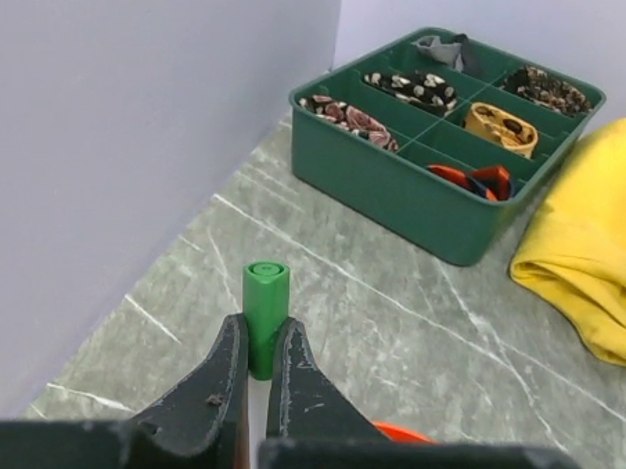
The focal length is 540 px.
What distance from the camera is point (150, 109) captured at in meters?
0.398

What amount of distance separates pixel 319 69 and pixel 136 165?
16.26 inches

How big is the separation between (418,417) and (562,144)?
0.305 metres

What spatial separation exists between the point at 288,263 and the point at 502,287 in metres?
0.192

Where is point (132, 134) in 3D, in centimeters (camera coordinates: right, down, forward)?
(-12.9, -7.1, 38.6)

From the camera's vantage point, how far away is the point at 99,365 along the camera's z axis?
0.376m

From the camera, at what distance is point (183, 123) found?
0.449 m

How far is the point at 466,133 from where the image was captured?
21.72 inches

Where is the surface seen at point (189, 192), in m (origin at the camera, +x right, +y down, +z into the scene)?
(-0.112, -0.037, 0.490)

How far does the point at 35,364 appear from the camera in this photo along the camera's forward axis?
0.350m

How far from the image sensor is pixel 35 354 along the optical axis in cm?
34.8

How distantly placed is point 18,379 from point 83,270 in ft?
0.273

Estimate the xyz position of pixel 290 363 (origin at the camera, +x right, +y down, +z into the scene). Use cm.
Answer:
(-0.5, 2.5, 10.5)

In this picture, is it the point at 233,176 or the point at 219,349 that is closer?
the point at 219,349

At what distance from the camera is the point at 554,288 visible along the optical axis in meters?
0.478

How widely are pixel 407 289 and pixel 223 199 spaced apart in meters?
0.198

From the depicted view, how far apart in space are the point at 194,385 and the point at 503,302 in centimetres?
42.7

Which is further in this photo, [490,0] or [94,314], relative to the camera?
[490,0]

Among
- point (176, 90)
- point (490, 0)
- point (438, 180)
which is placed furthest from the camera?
point (490, 0)

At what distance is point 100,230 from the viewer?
0.380 m

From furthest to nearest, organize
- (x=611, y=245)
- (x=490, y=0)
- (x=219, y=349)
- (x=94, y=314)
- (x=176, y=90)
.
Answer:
(x=490, y=0) > (x=611, y=245) > (x=176, y=90) > (x=94, y=314) > (x=219, y=349)

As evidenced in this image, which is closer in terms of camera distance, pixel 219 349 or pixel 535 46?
pixel 219 349

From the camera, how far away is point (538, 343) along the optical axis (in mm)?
445
